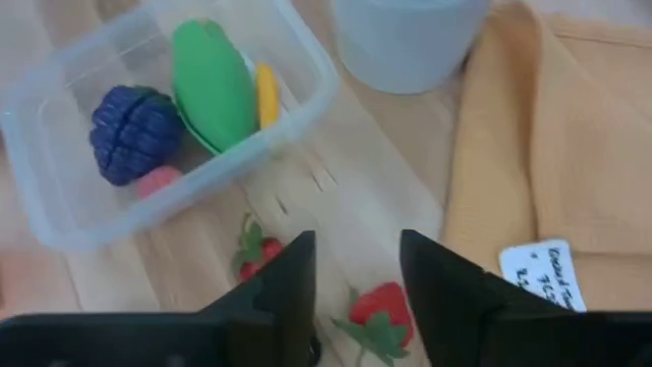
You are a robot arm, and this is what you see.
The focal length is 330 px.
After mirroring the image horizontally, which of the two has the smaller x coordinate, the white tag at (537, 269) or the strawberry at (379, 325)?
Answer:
the white tag
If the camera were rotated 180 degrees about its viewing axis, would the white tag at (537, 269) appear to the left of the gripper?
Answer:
yes
